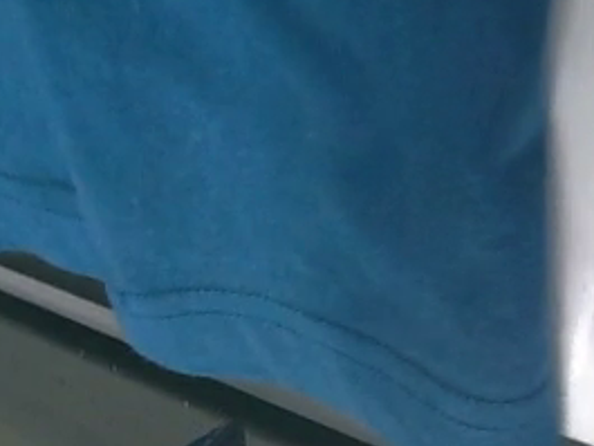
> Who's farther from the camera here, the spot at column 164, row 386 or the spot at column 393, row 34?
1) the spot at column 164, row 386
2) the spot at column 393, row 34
1)
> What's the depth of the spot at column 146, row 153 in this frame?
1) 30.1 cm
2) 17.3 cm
2)
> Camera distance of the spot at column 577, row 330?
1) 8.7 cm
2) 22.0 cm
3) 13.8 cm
3)
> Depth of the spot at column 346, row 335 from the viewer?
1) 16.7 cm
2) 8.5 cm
1)
